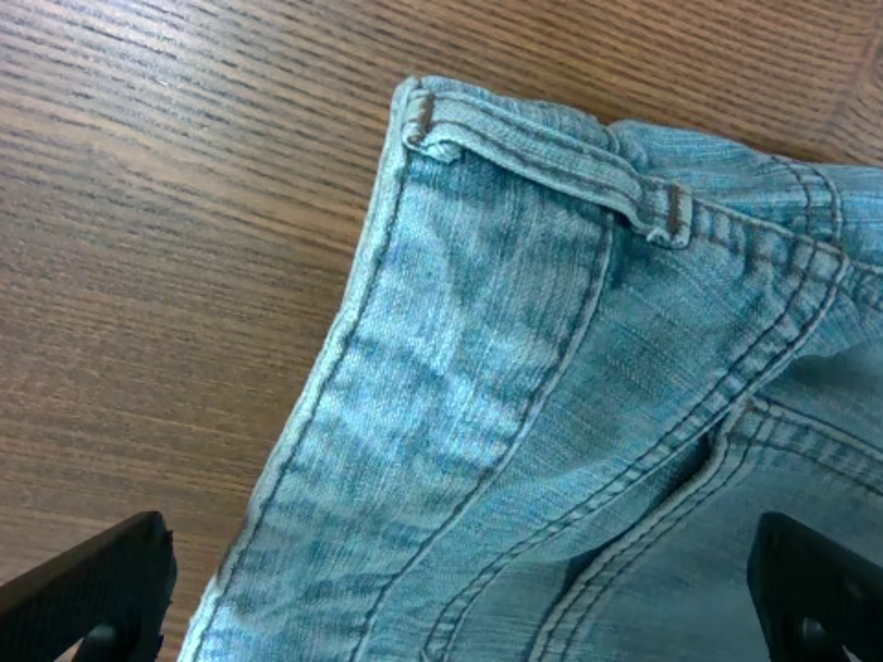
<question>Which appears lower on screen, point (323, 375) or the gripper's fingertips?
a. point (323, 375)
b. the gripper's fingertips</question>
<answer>b</answer>
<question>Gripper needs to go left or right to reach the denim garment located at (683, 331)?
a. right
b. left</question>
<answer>a</answer>
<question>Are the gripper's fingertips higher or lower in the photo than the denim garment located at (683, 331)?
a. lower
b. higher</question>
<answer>a</answer>
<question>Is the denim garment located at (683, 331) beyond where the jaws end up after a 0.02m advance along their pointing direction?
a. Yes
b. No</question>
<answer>a</answer>
